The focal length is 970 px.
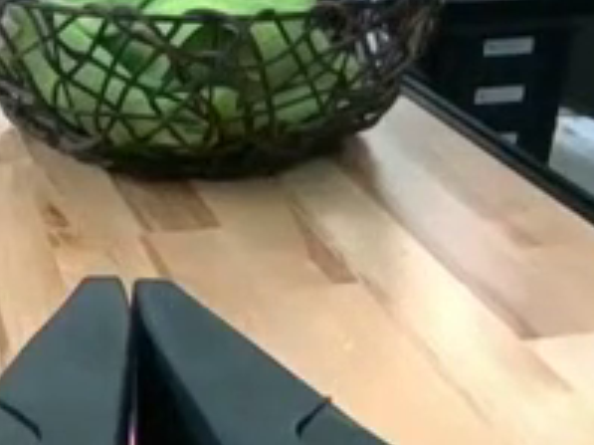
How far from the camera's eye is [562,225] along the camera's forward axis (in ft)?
1.796

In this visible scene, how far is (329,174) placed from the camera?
57.6cm

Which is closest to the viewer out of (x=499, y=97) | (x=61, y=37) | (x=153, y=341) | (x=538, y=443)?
(x=153, y=341)

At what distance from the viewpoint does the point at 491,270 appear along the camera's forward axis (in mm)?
497

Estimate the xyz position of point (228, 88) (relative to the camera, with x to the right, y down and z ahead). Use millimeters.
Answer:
(-36, -69, 504)

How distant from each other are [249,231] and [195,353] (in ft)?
1.374

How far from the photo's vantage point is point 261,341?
420 mm

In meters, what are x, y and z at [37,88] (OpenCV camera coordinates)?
(-0.142, -0.074, 0.518)

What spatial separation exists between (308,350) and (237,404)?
1.140 feet

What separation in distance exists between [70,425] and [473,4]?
82.9cm

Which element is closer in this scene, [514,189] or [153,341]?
[153,341]

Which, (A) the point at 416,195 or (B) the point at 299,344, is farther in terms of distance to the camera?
(A) the point at 416,195

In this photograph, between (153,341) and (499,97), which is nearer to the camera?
(153,341)

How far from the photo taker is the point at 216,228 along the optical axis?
0.504 m

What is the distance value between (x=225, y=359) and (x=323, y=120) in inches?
18.50

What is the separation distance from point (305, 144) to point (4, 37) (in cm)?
17.9

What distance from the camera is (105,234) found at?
1.591 feet

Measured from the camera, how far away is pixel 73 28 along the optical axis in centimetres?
48.4

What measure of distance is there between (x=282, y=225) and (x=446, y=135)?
6.71 inches

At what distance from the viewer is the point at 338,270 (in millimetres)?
481

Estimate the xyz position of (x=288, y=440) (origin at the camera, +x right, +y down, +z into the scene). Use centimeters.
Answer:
(-0.1, 1.5, 7.2)

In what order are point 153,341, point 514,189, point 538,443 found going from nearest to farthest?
point 153,341
point 538,443
point 514,189

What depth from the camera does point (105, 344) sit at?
85 millimetres
